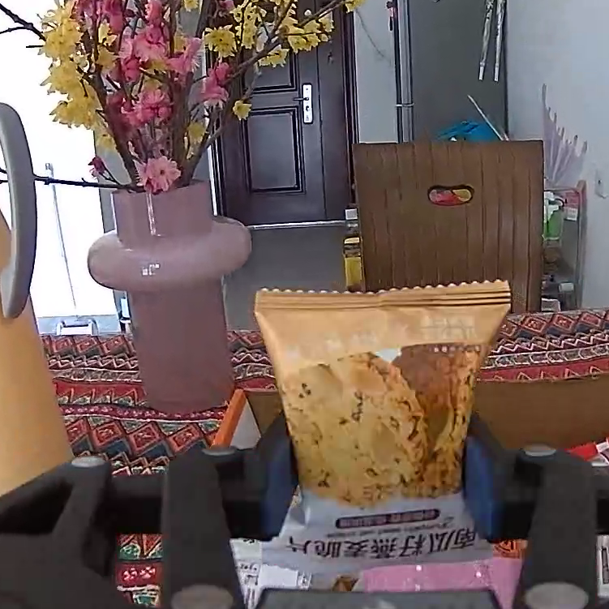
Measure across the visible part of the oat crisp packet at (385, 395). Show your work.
True size ≈ 4.5 cm
Edge pixels: (382, 292), (390, 499)
Size in pixels = √((390 - 382)² + (499 - 292)²) = 207 px
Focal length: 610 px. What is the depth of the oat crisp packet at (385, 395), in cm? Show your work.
Distance = focal length · true size / size in pixels = 610 · 4.5 / 207 = 13.3 cm
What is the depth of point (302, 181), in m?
4.786
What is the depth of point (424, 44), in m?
2.939
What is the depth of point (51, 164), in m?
2.510
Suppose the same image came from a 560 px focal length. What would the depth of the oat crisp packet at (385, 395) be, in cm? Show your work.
Distance = focal length · true size / size in pixels = 560 · 4.5 / 207 = 12.2 cm
